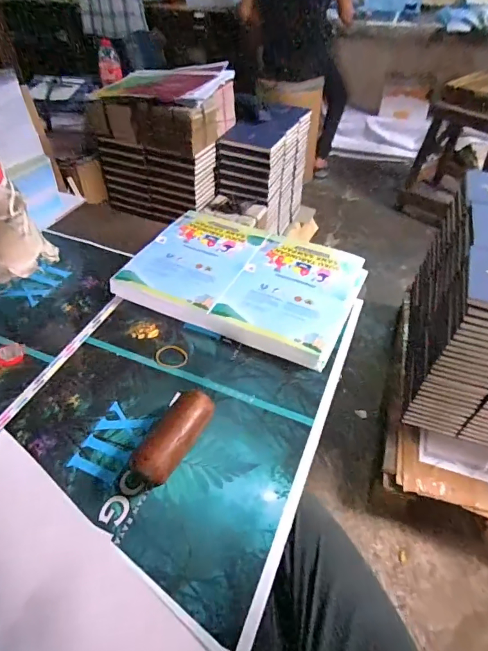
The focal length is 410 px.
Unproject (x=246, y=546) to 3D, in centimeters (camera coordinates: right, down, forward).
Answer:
(0.3, 20.3, 37.9)

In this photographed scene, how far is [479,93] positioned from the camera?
1.991 meters

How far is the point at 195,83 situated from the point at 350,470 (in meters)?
1.532

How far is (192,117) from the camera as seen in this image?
136.1 cm

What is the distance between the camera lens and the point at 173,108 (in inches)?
54.36

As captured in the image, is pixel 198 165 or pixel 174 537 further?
pixel 198 165

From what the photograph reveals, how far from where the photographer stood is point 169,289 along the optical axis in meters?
0.562

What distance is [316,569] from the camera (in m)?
0.490

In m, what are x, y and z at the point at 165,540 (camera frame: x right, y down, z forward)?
(-0.072, 0.197, 0.376)

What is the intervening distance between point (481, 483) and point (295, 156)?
55.47 inches

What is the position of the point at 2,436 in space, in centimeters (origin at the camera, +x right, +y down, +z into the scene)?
(-22.6, 10.4, 38.6)

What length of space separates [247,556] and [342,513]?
943 millimetres

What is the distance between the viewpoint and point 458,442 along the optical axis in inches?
46.06

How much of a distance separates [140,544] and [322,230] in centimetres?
216.0

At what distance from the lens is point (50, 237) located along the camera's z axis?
0.706 m

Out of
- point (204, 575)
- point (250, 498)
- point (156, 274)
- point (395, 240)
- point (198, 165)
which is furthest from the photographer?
point (395, 240)

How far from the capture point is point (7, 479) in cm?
37.0

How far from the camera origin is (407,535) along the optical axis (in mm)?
1137

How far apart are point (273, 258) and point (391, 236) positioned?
1921mm

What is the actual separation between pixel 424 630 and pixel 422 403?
0.546 metres

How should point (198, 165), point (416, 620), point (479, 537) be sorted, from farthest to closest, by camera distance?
1. point (198, 165)
2. point (479, 537)
3. point (416, 620)

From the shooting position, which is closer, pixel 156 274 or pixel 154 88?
pixel 156 274
